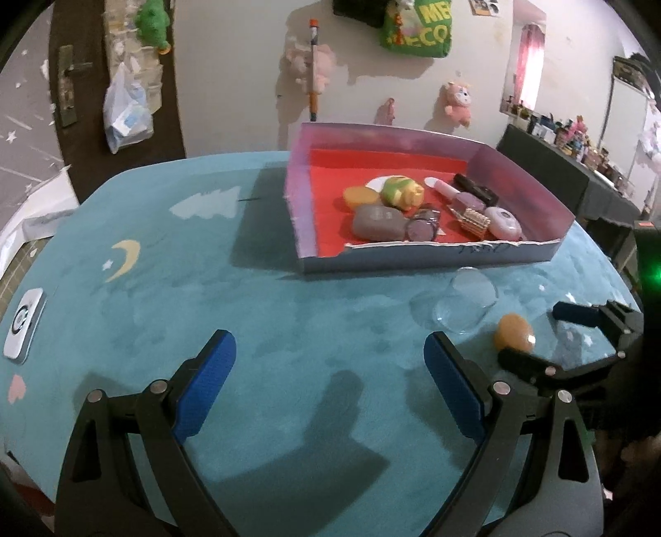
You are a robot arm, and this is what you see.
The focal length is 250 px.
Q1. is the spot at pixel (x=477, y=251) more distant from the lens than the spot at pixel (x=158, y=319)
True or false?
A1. True.

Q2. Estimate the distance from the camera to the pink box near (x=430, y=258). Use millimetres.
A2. 195

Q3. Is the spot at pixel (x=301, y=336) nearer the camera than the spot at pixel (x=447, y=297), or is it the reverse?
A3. spot at pixel (x=301, y=336)

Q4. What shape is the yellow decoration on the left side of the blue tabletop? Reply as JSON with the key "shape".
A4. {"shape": "crescent"}

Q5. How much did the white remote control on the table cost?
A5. Can't tell from the photo

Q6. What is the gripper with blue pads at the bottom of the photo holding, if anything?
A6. Nothing, it's empty

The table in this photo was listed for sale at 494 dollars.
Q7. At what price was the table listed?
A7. 494 dollars

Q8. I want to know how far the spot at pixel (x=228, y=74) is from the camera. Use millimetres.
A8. 889

